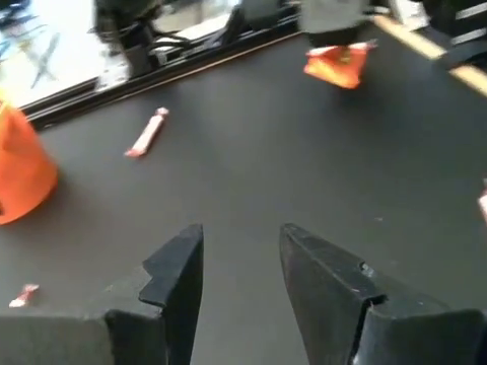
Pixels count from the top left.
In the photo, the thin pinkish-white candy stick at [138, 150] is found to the left of the gripper.
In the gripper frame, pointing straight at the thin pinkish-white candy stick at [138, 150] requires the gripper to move down.
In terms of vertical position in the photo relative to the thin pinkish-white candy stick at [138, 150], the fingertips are further down.
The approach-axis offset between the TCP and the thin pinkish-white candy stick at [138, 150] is 0.298 m.
